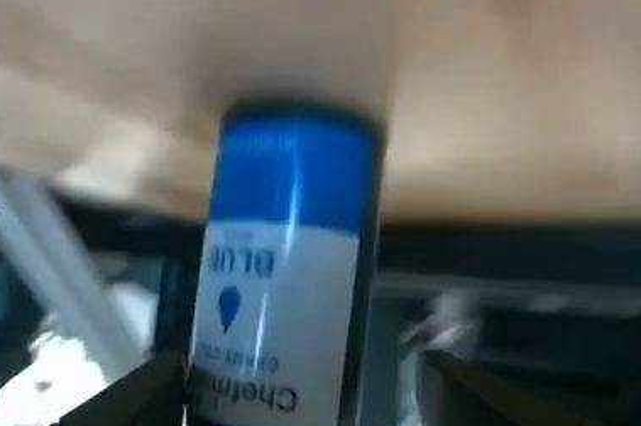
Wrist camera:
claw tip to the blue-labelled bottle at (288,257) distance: 2.7 centimeters.
